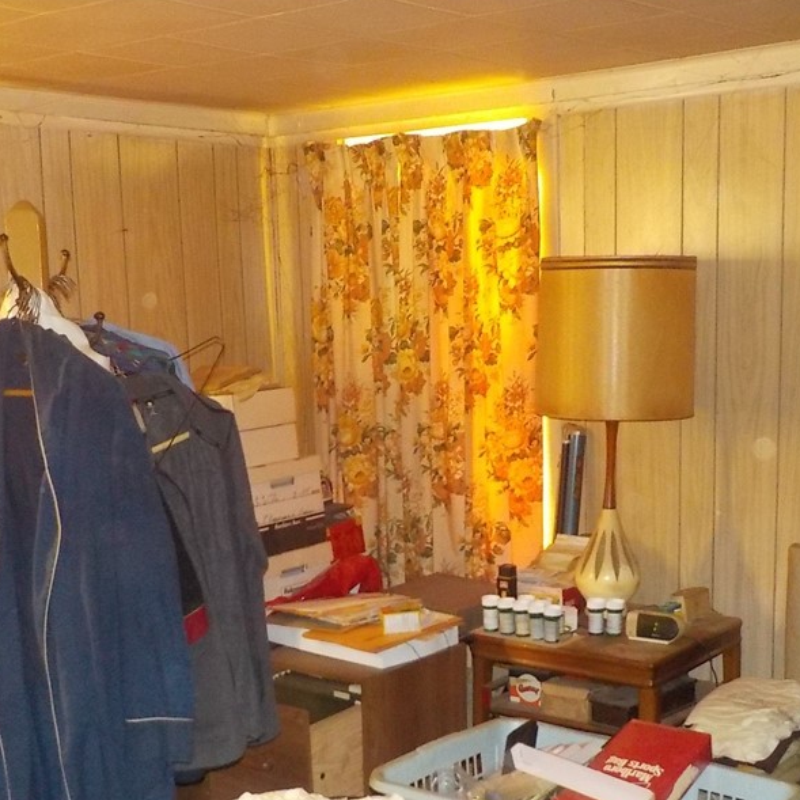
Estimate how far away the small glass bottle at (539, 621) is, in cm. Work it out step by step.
Edges: (539, 598), (534, 639)
Actual size ~ 10.8 cm
Size in pixels = sqrt((539 - 534)**2 + (639 - 598)**2) = 41 px
Focal length ~ 1210 px
Distance = focal length * actual size / size in pixels = 1210 * 10.8 / 41 = 318.7 cm
